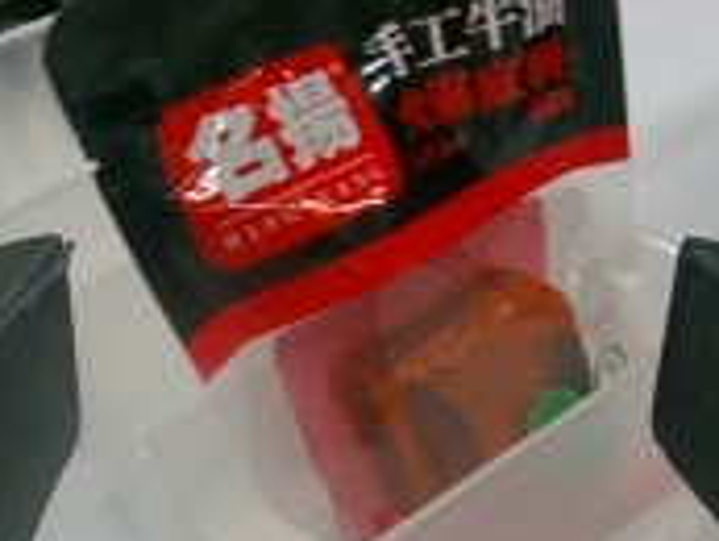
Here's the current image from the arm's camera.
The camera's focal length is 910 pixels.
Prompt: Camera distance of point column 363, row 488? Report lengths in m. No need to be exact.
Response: 0.19 m

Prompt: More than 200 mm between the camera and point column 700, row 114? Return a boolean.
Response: true

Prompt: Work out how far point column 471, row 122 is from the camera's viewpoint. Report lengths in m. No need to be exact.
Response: 0.19 m

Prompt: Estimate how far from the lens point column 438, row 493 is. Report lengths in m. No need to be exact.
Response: 0.19 m

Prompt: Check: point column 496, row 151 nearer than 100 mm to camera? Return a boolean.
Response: false

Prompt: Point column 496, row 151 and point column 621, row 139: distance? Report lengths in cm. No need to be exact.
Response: 3 cm

